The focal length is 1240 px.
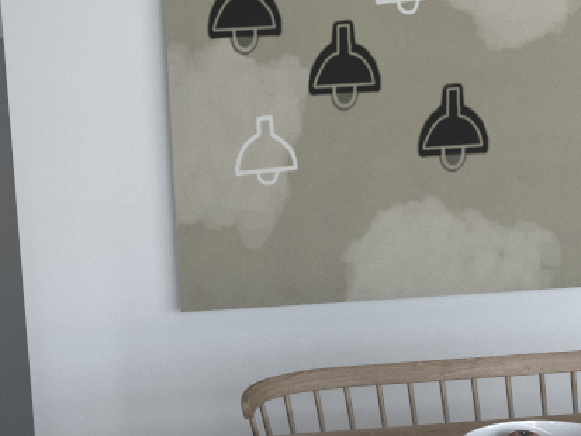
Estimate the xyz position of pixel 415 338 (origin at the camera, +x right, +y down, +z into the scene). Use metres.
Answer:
(0.39, 0.37, 3.86)

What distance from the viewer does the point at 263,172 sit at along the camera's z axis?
3.66 meters

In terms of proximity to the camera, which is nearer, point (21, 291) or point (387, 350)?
point (387, 350)

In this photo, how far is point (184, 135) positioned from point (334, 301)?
674 millimetres

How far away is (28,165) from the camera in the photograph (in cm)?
363

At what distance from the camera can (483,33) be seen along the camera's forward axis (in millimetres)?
3663

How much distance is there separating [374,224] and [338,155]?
0.24 meters

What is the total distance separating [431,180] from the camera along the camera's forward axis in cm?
372

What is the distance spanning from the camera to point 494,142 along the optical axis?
372 cm

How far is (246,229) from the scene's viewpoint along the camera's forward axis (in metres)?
3.68

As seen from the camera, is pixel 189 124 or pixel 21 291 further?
pixel 21 291

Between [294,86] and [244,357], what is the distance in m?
0.85

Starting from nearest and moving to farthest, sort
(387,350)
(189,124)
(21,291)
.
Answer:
(189,124)
(387,350)
(21,291)

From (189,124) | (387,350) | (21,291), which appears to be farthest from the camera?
(21,291)

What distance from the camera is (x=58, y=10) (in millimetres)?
3565

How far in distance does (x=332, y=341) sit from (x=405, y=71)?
852 millimetres

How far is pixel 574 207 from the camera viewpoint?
3.79 m

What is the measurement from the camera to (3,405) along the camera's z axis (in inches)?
196

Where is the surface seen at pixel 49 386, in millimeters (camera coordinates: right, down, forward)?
(-732, 512, 3749)

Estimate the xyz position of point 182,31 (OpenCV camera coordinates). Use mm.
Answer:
(-312, -532, 3558)

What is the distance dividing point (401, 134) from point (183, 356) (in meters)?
0.94

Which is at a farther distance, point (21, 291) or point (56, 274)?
point (21, 291)

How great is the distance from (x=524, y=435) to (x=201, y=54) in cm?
172
